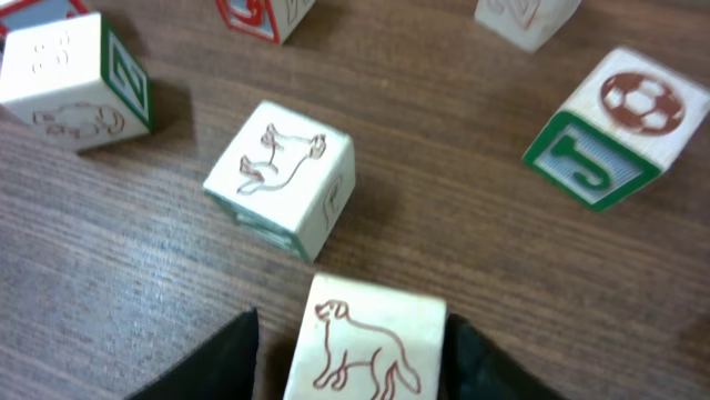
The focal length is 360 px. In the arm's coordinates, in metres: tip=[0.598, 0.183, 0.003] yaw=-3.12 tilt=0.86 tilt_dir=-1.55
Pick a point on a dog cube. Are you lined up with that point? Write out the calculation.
Dog cube: at (366, 339)
Where the gripper would land, going straight down: (350, 331)
Error right in the image ~ 0.004 m
Error up in the image ~ -0.003 m
Image right, in the arm's axes = (cos(yaw), sin(yaw)) = (cos(-3.12), sin(-3.12)) = (-1.000, -0.022)
Image up, in the arm's axes = (-sin(yaw), cos(yaw)) = (0.022, -1.000)
Move = error right * image right + error up * image up = 0.004 * (-1.000, -0.022) + (-0.003) * (0.022, -1.000) = (-0.004, 0.003) m
Goal = tip + move = (0.598, 0.183) + (-0.004, 0.003) = (0.594, 0.186) m
Length of the move = sqrt((-0.004)**2 + 0.003**2) = 0.005 m
Lined up (within 0.02 m)? 0.005 < 0.02, so yes
